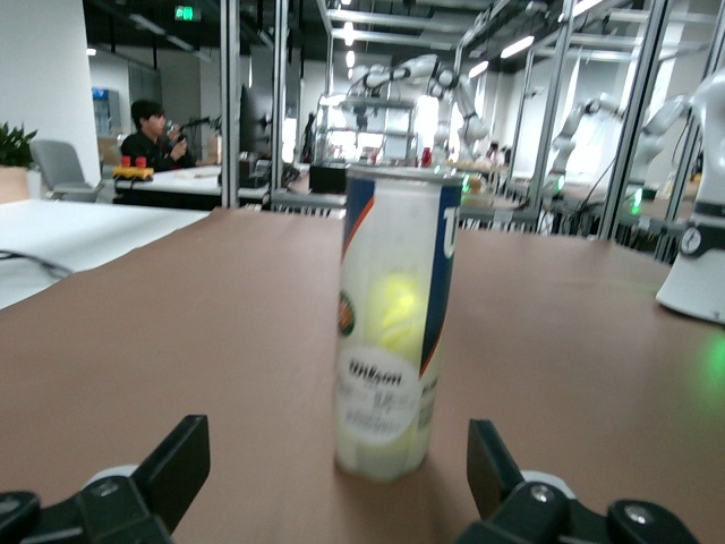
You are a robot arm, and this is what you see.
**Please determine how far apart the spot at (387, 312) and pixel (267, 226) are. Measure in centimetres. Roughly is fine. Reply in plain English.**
My estimate is 93 centimetres.

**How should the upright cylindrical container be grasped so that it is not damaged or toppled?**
Gently, around its sides, keeping it upright.

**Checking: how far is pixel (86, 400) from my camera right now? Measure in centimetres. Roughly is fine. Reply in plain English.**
Roughly 37 centimetres.

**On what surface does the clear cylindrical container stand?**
On the brown tabletop.

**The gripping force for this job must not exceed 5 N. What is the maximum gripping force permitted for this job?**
The maximum permitted gripping force is 5 N.

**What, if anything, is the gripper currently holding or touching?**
The gripper is not holding or touching anything.

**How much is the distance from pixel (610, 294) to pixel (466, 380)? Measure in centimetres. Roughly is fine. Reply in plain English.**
Approximately 49 centimetres.

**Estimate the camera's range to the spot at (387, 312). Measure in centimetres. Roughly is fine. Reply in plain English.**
I'd estimate 27 centimetres.

